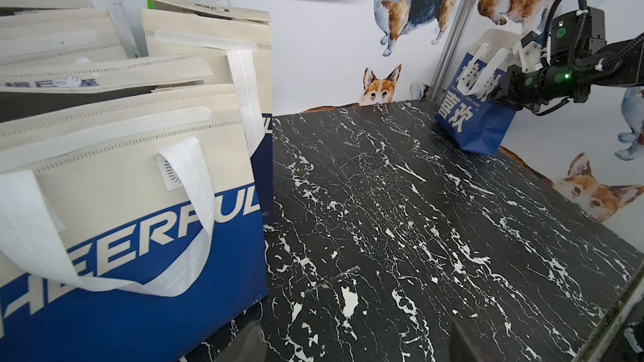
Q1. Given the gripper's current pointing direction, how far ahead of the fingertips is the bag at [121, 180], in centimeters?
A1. 10.6 cm ahead.

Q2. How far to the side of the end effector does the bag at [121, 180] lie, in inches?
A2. It comes to 6.5 in left.

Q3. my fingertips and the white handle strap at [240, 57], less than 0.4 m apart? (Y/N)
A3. Y

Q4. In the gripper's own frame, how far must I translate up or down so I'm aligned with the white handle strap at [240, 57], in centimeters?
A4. You'd move 7.2 cm up.

